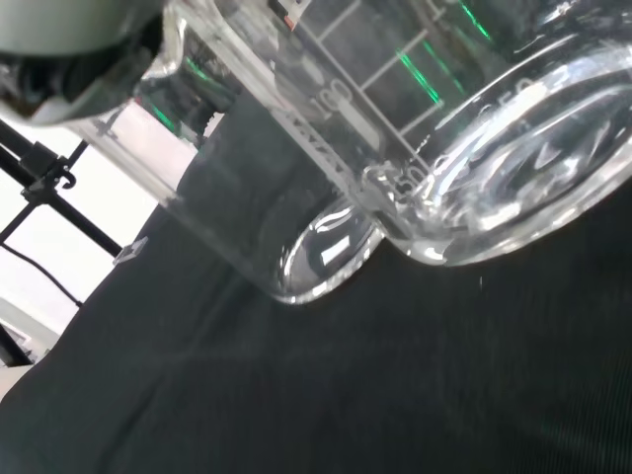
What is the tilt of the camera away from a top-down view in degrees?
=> 67°
